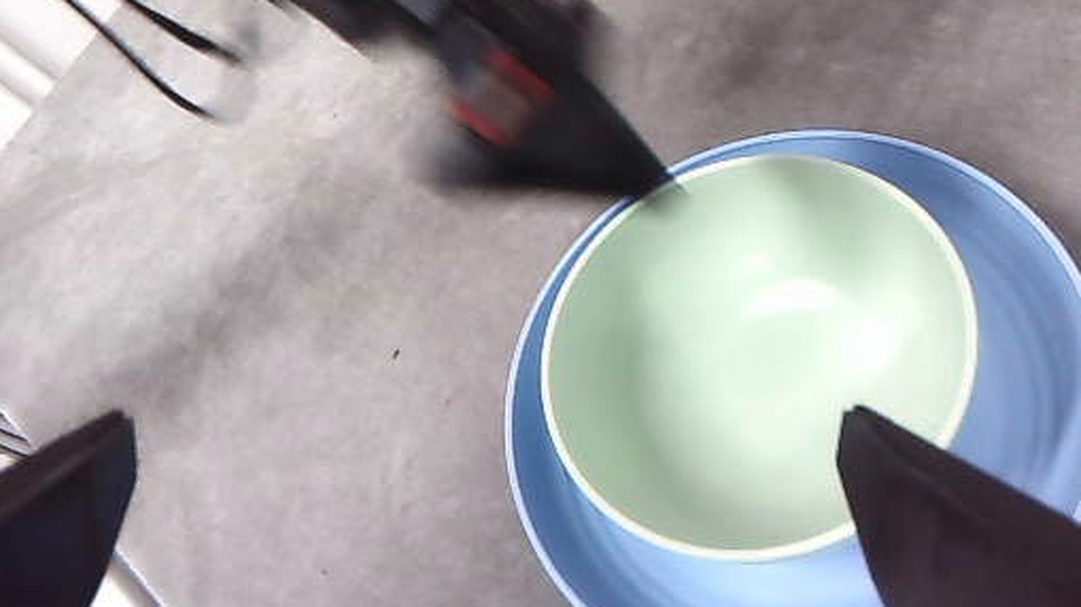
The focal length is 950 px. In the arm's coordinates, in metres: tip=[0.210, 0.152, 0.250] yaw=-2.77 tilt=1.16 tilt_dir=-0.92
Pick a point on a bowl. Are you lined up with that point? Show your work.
Bowl: at (759, 353)
Going straight down, the gripper lands: below the image
Error right in the image ≈ -0.013 m
Error up in the image ≈ 0.130 m
Image right, in the arm's axes = (cos(yaw), sin(yaw)) = (cos(-2.77), sin(-2.77)) = (-0.932, -0.363)
Image up, in the arm's axes = (-sin(yaw), cos(yaw)) = (0.363, -0.932)
Move = error right * image right + error up * image up = -0.013 * (-0.932, -0.363) + 0.130 * (0.363, -0.932) = (0.059, -0.116) m
Goal = tip + move = (0.210, 0.152) + (0.059, -0.116) = (0.269, 0.036) m
Distance to move = sqrt(0.059^2 + (-0.116)^2) = 0.130 m
Lined up (within 0.02 m)? 0.130 >= 0.02, so no
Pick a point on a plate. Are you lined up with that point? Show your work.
Plate: at (1048, 404)
Going straight down, the gripper lands: below the image
Error right in the image ≈ 0.068 m
Error up in the image ≈ 0.089 m
Image right, in the arm's axes = (cos(yaw), sin(yaw)) = (cos(-2.77), sin(-2.77)) = (-0.932, -0.363)
Image up, in the arm's axes = (-sin(yaw), cos(yaw)) = (0.363, -0.932)
Move = error right * image right + error up * image up = 0.068 * (-0.932, -0.363) + 0.089 * (0.363, -0.932) = (-0.031, -0.108) m
Goal = tip + move = (0.210, 0.152) + (-0.031, -0.108) = (0.179, 0.044) m
Distance to move = sqrt((-0.031)^2 + (-0.108)^2) = 0.112 m
Lined up (within 0.02 m)? 0.112 >= 0.02, so no
